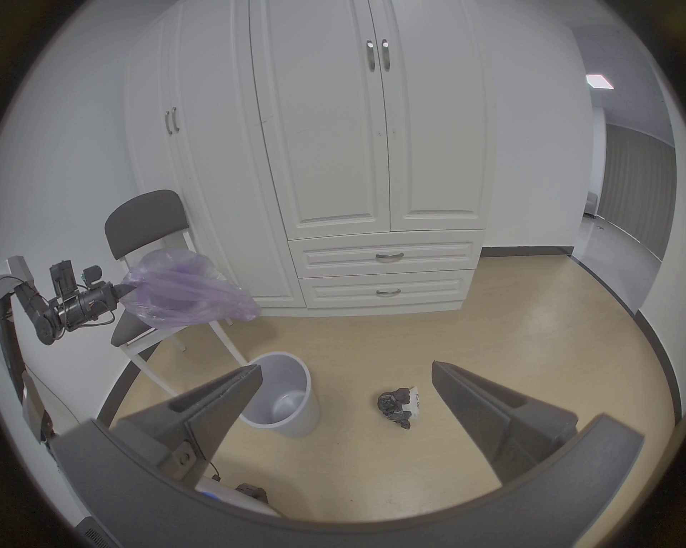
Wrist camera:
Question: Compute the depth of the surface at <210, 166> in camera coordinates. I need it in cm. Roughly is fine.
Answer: About 55 centimetres from the camera.

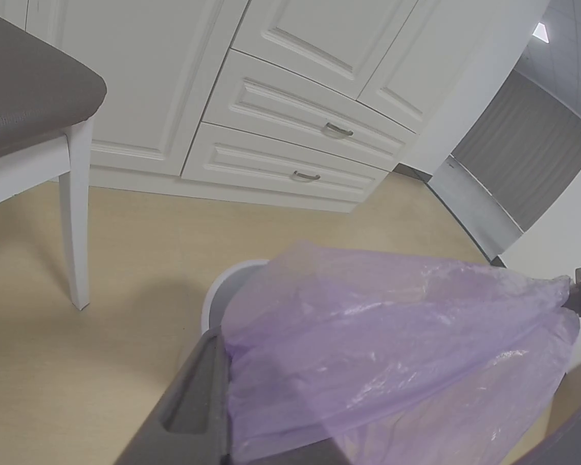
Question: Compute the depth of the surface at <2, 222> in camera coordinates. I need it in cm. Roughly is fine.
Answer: About 36 centimetres from the camera.

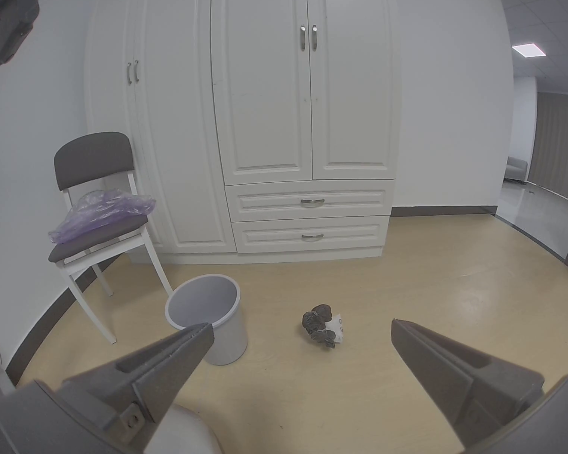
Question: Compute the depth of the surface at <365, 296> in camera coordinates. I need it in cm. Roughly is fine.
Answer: About 77 centimetres from the camera.

